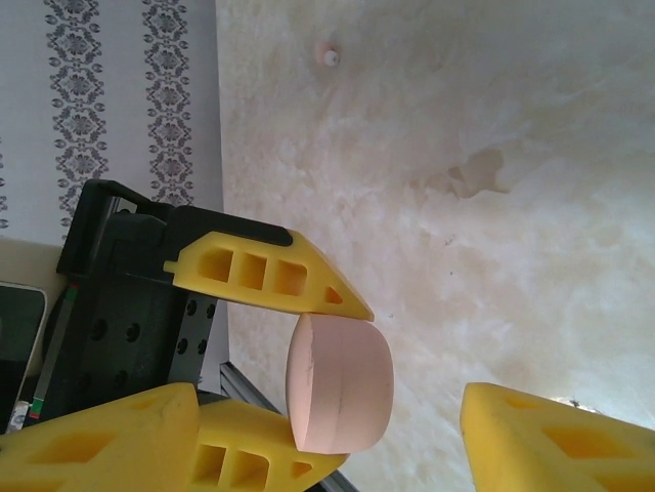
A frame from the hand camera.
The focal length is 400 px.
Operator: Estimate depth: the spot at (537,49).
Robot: Roughly 20.0 centimeters.
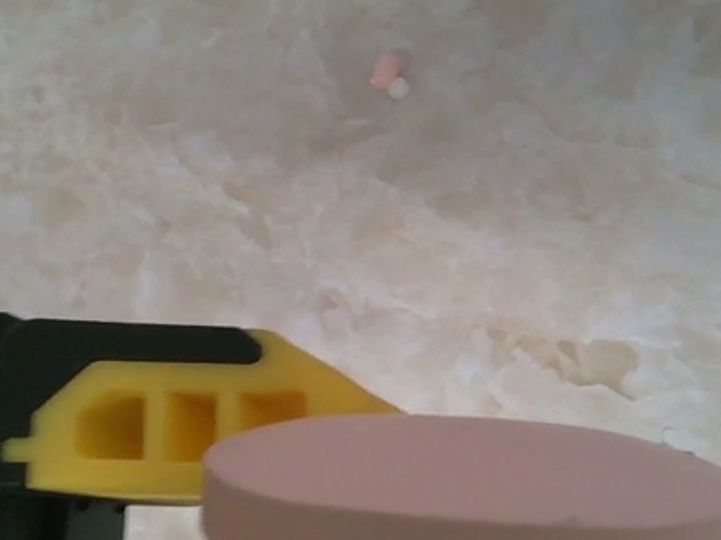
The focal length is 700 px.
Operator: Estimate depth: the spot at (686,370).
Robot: Roughly 34.8 centimeters.
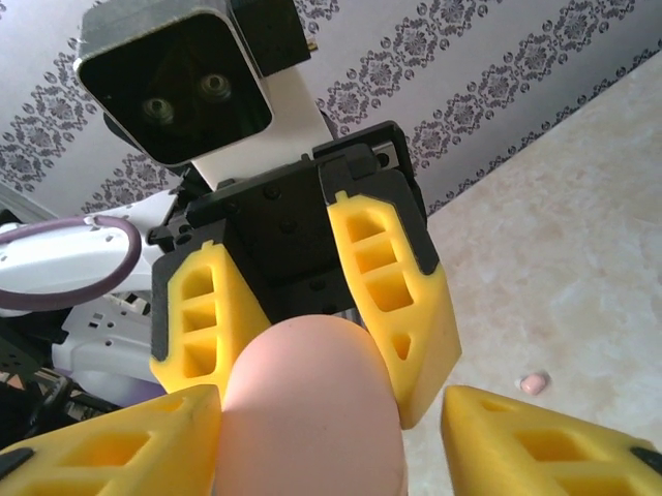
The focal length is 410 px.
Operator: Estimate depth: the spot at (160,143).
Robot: Roughly 12.1 centimeters.
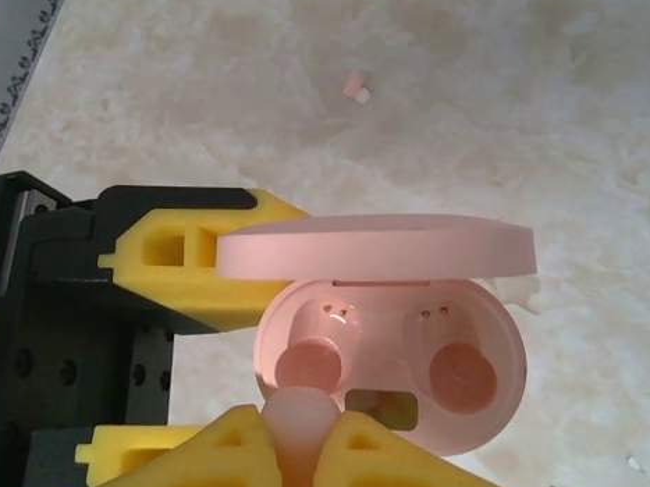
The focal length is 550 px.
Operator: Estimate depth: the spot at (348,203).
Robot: Roughly 43.6 centimeters.
